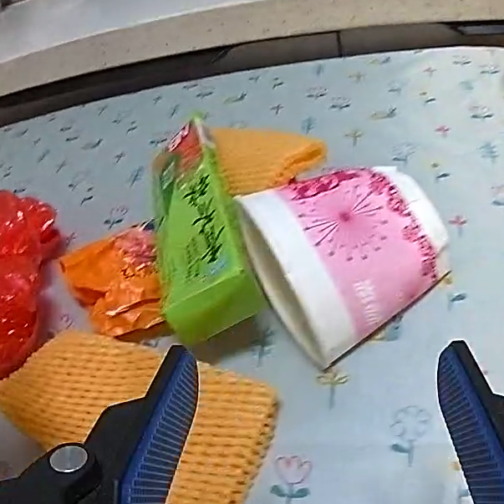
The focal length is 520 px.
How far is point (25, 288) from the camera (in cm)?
24.3
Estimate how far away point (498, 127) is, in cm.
35.0
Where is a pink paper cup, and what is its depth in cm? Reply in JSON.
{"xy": [348, 245], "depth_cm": 22.8}
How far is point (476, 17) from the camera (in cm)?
44.1
